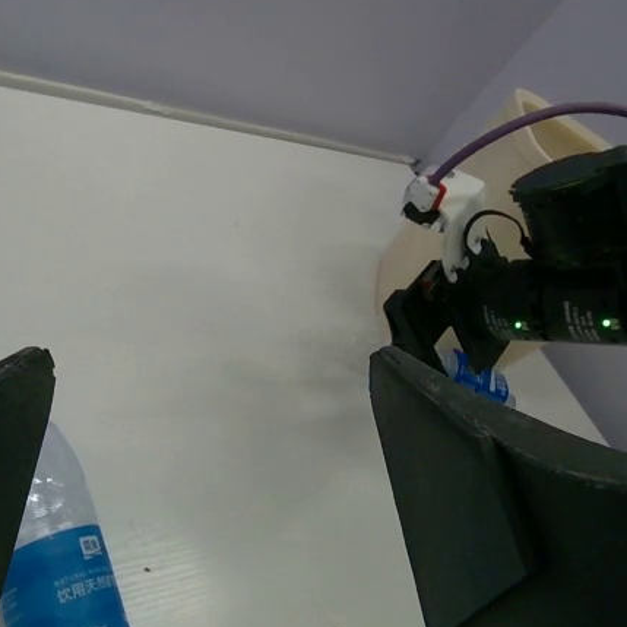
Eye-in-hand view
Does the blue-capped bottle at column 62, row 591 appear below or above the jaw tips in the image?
below

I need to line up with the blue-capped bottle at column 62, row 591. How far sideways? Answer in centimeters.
left: 8.7 cm

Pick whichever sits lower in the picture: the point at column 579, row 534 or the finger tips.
the point at column 579, row 534

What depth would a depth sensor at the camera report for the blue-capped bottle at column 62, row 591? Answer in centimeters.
30.7 cm

